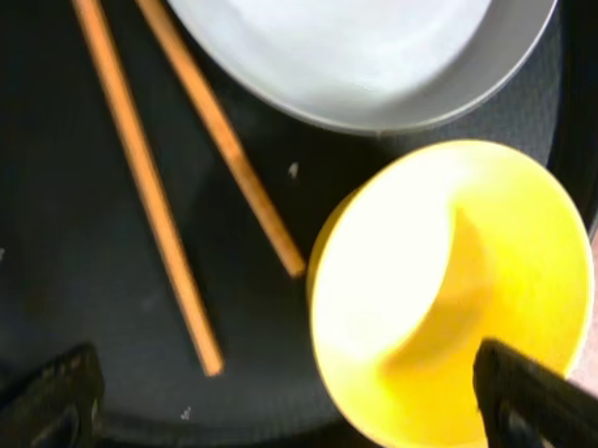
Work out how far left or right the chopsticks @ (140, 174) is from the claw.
My estimate is 6.0 centimetres to the left.
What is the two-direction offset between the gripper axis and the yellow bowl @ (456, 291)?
Move 8.1 centimetres to the right and 5.3 centimetres down.
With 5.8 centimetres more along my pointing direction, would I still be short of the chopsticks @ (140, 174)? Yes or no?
yes
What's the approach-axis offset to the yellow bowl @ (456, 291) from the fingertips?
That'd be 9.9 centimetres.
